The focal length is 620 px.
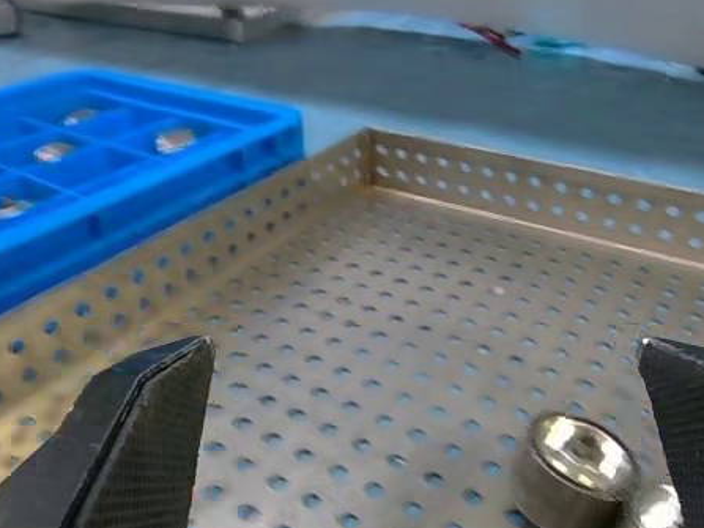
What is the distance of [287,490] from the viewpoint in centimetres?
20.7

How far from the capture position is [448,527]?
19.5 cm

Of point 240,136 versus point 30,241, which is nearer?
point 30,241

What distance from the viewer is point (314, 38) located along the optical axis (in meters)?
0.83

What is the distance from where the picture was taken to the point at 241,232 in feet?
1.08

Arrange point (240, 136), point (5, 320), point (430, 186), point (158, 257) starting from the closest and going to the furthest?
point (5, 320)
point (158, 257)
point (240, 136)
point (430, 186)

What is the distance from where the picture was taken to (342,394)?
0.811 ft

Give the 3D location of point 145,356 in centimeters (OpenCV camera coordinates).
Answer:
(-2.8, 1.3, 8.6)

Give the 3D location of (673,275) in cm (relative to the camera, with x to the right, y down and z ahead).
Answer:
(16.5, 0.6, 31.8)

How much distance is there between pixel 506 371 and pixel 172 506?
0.20 meters

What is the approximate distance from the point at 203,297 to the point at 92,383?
0.23 m

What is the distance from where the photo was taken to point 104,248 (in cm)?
27.6

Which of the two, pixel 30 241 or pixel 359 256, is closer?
pixel 30 241

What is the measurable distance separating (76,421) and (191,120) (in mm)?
380

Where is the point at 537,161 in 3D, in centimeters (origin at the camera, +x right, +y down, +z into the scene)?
(10.5, -5.7, 35.4)

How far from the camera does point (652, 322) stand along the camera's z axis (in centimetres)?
28.5

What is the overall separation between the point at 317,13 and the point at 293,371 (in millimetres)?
724

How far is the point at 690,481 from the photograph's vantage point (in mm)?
84

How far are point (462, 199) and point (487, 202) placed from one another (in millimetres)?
17

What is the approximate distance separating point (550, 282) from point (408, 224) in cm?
9.4

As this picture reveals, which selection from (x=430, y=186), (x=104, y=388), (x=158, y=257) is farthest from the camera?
(x=430, y=186)

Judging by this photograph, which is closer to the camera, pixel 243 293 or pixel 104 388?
pixel 104 388

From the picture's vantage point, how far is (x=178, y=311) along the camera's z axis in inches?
11.71
